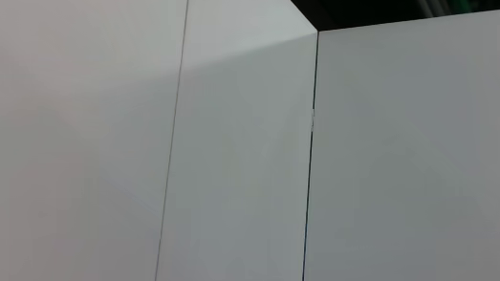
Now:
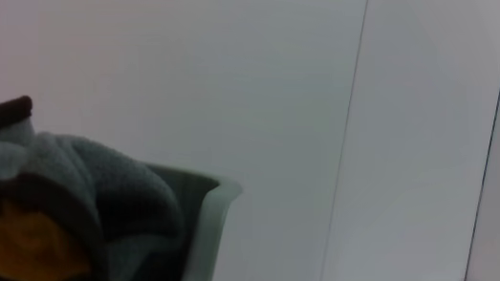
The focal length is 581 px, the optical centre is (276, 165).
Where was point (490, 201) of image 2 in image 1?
out of view
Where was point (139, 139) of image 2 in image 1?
out of view
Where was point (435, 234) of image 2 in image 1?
out of view
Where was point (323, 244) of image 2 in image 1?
out of view
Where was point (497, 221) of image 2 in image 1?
out of view
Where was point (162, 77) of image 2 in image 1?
out of view
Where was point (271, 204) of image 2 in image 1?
out of view
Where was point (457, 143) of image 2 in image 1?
out of view
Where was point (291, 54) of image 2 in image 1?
out of view
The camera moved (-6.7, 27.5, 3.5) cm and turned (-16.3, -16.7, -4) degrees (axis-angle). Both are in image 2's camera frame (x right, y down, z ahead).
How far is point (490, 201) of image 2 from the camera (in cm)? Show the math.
Match in image 1: out of view, so can't triangulate
Depth by eye ~ 93.9 cm
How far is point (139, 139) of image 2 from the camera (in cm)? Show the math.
Match in image 1: out of view, so can't triangulate
Depth by eye ~ 48.8 cm
